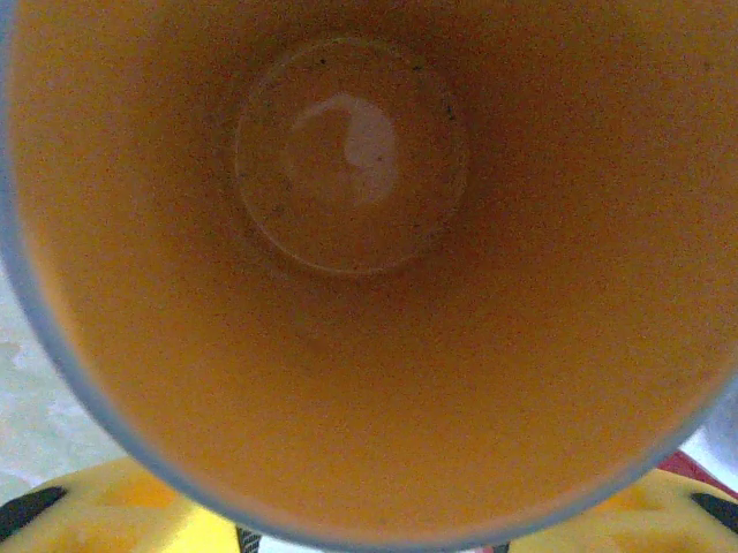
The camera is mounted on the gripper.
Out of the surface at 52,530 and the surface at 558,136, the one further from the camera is the surface at 558,136.
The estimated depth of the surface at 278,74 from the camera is 13.8 cm.
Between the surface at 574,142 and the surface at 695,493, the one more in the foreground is the surface at 695,493.
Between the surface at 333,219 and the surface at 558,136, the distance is 8.2 cm.
